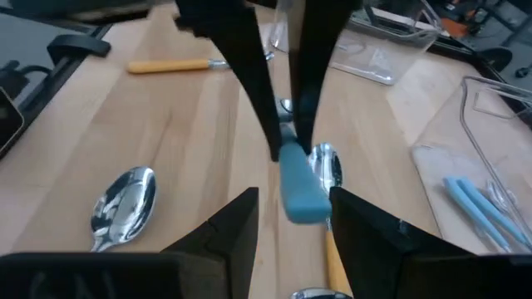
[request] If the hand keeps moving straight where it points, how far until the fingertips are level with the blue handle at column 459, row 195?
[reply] 6.5 inches
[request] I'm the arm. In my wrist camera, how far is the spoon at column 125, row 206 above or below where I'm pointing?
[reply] 2.1 inches down
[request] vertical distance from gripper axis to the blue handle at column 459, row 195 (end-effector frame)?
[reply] 3.9 inches down
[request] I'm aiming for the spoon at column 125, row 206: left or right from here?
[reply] left
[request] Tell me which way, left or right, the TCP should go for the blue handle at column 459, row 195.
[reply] right
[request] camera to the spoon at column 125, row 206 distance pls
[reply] 7.7 inches
